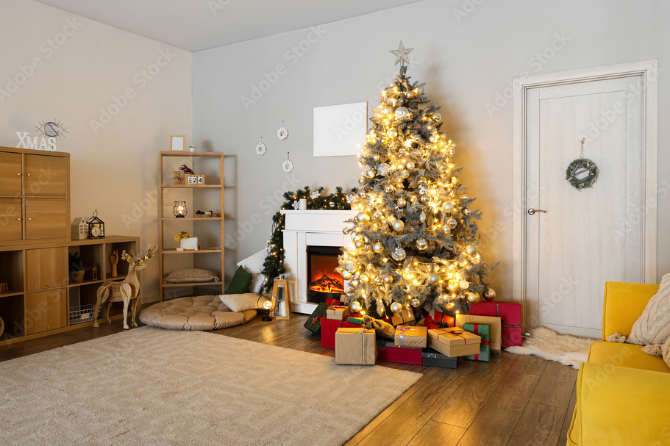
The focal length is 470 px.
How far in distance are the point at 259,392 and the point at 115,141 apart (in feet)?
12.5

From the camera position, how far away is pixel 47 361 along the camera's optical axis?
353cm

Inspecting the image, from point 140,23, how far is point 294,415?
4699mm

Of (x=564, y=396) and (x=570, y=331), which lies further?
(x=570, y=331)

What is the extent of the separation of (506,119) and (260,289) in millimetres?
3064

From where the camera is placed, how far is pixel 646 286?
2.79 meters

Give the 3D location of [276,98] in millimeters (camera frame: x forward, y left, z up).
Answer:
(5715, 714, 1535)

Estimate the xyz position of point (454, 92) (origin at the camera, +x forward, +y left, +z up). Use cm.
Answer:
(460, -117, 128)

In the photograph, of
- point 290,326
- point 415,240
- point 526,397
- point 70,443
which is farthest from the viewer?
point 290,326

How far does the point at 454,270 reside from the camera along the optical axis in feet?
12.7

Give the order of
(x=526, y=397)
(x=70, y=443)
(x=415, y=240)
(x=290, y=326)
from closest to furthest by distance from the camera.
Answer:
(x=70, y=443) → (x=526, y=397) → (x=415, y=240) → (x=290, y=326)

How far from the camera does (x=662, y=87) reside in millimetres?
3741

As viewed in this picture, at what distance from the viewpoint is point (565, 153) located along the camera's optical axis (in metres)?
4.20

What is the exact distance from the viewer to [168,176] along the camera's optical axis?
6058 mm

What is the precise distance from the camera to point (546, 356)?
145 inches

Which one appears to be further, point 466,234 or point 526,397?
point 466,234

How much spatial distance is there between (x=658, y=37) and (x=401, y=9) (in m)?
2.30

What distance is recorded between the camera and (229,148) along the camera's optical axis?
610 centimetres

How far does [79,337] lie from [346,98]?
3578 mm

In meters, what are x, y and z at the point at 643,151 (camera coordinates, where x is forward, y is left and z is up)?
(3.86, -2.50, 0.58)

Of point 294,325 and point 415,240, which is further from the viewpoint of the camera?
point 294,325

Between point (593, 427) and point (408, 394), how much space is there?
5.79 ft

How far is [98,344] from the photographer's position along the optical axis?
13.1 ft
